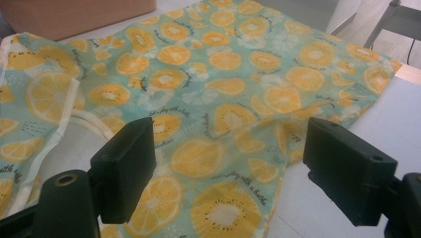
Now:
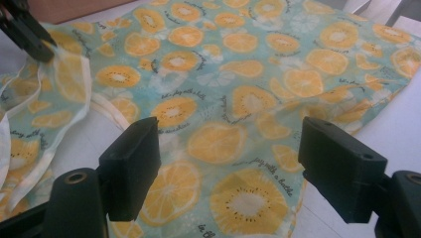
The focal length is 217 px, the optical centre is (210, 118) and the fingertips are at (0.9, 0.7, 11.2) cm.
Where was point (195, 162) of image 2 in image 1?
[177, 176]
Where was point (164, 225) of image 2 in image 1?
[148, 237]
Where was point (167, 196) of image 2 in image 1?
[151, 210]
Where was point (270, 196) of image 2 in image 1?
[245, 206]
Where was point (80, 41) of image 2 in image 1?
[77, 60]
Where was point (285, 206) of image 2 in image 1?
[259, 215]
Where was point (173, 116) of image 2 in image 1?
[158, 132]
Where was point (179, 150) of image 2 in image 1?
[163, 165]
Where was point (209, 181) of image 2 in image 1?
[189, 195]
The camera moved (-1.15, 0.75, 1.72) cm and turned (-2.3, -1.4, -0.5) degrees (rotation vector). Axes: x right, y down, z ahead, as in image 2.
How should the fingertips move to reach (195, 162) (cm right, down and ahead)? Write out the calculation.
Match in image 1: (177, 176)
Lens distortion: small
With the camera's turn undone = (177, 176) rotated by (2.3, 1.4, 0.5) degrees = (182, 166)
Shift in x = 182 - 195 = -13 px
Pixels from centre = 182 - 210 = -28 px
Depth = (focal length * move right - pixels from centre * move ahead) / shift = (217 * (-1.15) - (-28) * 1.72) / (-13) = (-249.55 - (-48.16)) / (-13) = -201.39 / (-13) = 15.5 cm
Right of the camera = (x - centre x) * depth / focal length = (195 - 210) * 15.5 / 217 = -1.1 cm
Down from the camera = (y - centre y) * depth / focal length = (162 - 118) * 15.5 / 217 = 3.1 cm
From the fingertips = (right, down, depth) - fingertips = (-1.1, 3.1, 15.5) - (0.9, 0.7, 11.2) = (-2.0, 2.4, 4.3) cm
Between the fingers? no
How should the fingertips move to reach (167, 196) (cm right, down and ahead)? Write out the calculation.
Match in image 1: (151, 210)
Lens distortion: small, but the shift is too small to rely on once the turn is undone
Depth ~ 14.6 cm
Right of the camera = (x - centre x) * depth / focal length = (167 - 210) * 14.6 / 217 = -2.9 cm
Down from the camera = (y - centre y) * depth / focal length = (196 - 118) * 14.6 / 217 = 5.2 cm
From the fingertips = (right, down, depth) - fingertips = (-2.9, 5.2, 14.6) - (0.9, 0.7, 11.2) = (-3.8, 4.5, 3.4) cm
Between the fingers? no
